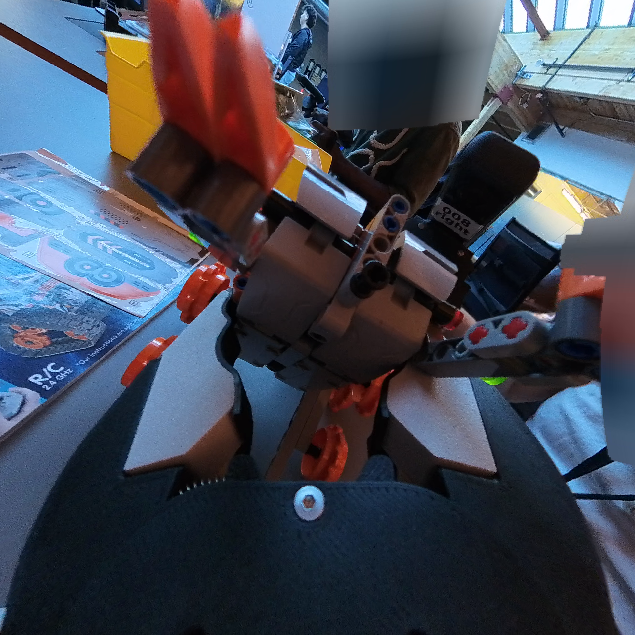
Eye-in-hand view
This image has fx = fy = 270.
the point at (386, 290) or the point at (127, 53) in front:
point at (386, 290)
the point at (126, 336) or the point at (540, 293) in front:
point at (126, 336)
the point at (298, 441) or the point at (189, 612) in front:
point at (189, 612)
the point at (103, 464) distance to camera (inches):
2.4
dist the point at (189, 612) to the point at (103, 464) (inches):
1.5
